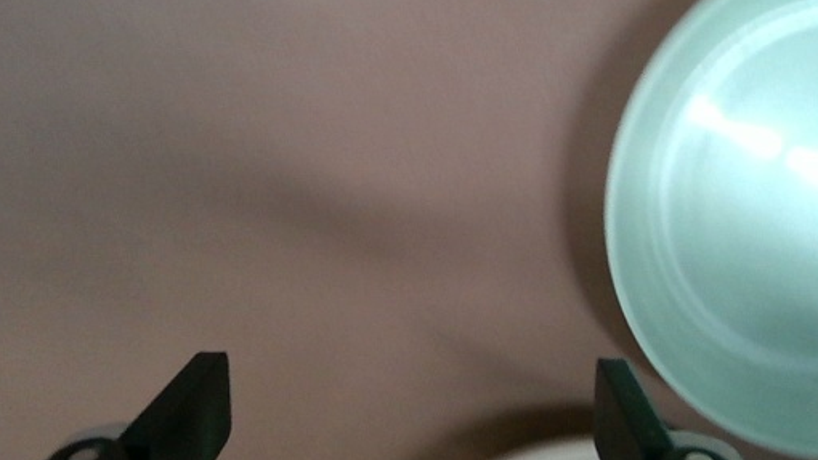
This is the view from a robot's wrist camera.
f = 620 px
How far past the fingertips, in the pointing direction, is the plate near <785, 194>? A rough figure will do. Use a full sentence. The fingertips would come level with the plate near <785, 194> after a forward move of 8 centimeters.
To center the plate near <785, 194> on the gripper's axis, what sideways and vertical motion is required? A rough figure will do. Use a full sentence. Aligning the claw with the plate near <785, 194> in gripper coordinates takes 14 centimeters right and 4 centimeters up.
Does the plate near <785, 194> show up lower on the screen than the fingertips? No.
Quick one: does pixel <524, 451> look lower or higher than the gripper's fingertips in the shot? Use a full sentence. In the shot, pixel <524, 451> appears lower than the gripper's fingertips.
